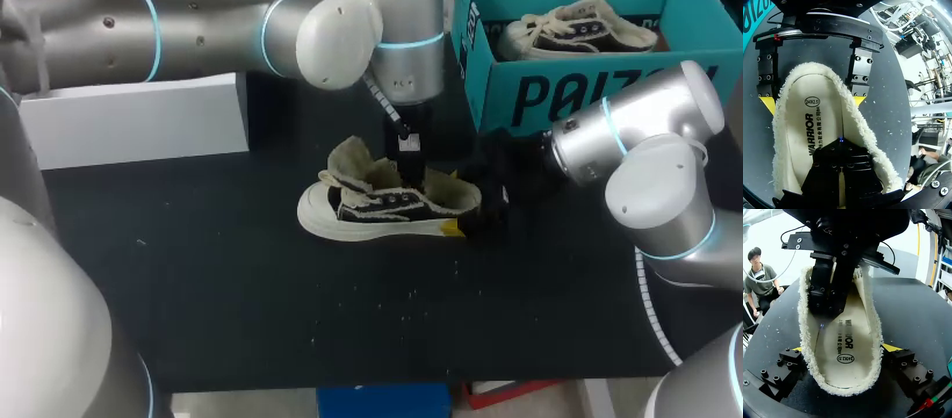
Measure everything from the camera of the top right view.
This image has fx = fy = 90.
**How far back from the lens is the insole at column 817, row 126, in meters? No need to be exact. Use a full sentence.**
Measured from the camera, the insole at column 817, row 126 is 0.10 meters away.

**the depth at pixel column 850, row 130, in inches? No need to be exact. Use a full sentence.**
Measured from the camera, pixel column 850, row 130 is 4 inches away.

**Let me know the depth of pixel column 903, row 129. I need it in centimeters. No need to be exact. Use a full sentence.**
In camera coordinates, pixel column 903, row 129 has a depth of 20 centimeters.

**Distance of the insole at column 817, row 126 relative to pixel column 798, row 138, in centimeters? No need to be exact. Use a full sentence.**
The real-world distance between pixel column 798, row 138 and the insole at column 817, row 126 is approximately 3 centimeters.

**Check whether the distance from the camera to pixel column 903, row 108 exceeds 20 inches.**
no

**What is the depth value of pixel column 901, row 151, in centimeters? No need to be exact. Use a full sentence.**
The z-distance from the camera to pixel column 901, row 151 is 19 centimeters.

